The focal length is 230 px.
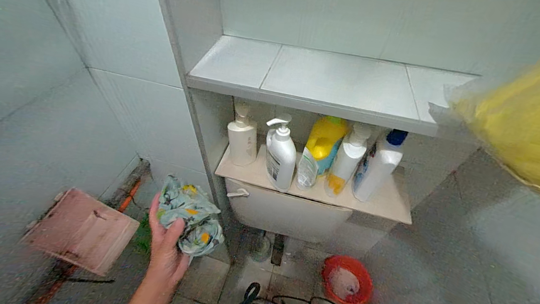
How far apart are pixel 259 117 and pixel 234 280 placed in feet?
3.648

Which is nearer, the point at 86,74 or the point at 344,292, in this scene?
the point at 86,74

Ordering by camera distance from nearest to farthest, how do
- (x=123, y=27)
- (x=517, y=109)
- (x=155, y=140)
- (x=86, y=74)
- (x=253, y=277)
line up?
(x=517, y=109) < (x=86, y=74) < (x=123, y=27) < (x=155, y=140) < (x=253, y=277)

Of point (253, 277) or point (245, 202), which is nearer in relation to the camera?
point (245, 202)

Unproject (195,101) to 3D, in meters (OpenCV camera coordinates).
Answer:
(-0.168, -0.115, 0.526)

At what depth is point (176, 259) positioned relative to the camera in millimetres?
367

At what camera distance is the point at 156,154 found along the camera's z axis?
2.664ft

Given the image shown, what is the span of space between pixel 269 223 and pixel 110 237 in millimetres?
854

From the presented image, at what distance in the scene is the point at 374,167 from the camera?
590mm

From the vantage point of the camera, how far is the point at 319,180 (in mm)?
718

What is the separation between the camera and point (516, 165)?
0.252m

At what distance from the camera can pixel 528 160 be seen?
24.2cm

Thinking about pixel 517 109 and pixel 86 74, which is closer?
pixel 517 109

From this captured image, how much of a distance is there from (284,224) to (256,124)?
83.1 centimetres

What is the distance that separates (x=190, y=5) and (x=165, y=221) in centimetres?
39.8

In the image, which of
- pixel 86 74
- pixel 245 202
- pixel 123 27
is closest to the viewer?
pixel 86 74

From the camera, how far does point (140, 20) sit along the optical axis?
2.132ft

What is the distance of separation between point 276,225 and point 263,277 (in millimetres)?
359

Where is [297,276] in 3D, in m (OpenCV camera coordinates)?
(0.164, 0.742, 1.378)

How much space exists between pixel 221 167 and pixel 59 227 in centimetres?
41.1

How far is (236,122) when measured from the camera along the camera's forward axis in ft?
2.066

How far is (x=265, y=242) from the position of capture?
4.636ft

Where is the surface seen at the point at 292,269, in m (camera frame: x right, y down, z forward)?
(0.140, 0.725, 1.432)
